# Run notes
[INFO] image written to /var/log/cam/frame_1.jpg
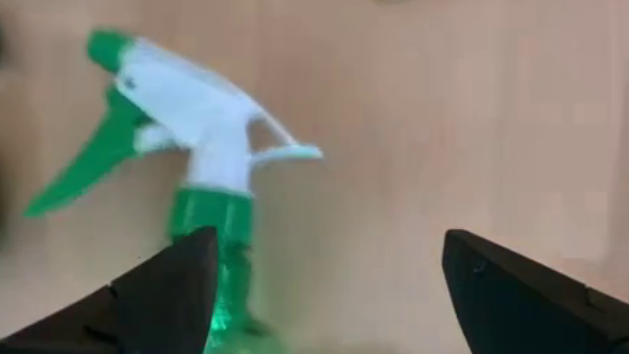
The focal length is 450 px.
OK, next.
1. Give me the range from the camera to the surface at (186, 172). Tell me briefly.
7.2 inches, roughly.
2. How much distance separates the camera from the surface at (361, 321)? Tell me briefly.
Estimated at 7.7 inches.
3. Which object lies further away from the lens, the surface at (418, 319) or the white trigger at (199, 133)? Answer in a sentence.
The surface at (418, 319) sits farther back.
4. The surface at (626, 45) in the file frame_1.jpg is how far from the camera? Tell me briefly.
About 6.8 inches from the camera.
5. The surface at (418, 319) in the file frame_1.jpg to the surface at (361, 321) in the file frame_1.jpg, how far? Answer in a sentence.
It comes to 1.0 inches.
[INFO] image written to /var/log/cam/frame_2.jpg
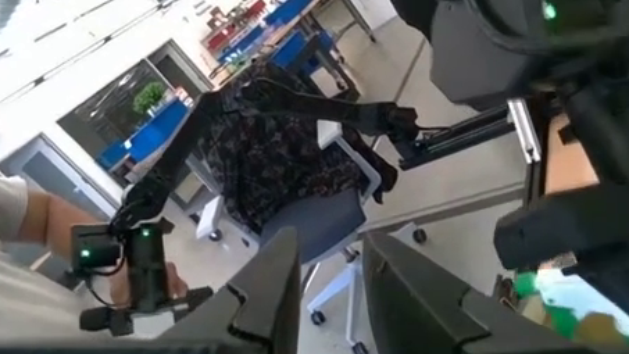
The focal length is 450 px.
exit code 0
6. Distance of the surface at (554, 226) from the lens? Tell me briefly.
8.1 inches or so.
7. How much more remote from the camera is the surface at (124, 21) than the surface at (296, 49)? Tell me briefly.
Around 48.2 inches deeper.
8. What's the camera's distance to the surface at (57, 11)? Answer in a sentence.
It's about 182.1 inches away.
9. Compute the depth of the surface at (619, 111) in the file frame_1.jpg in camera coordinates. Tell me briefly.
Somewhere near 7.0 inches.
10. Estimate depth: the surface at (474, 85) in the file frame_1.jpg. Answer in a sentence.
It's about 6.9 inches away.
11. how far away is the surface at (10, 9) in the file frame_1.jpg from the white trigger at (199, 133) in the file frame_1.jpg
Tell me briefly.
approx 3.8 inches
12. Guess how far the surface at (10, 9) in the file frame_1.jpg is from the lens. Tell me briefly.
6.7 inches.
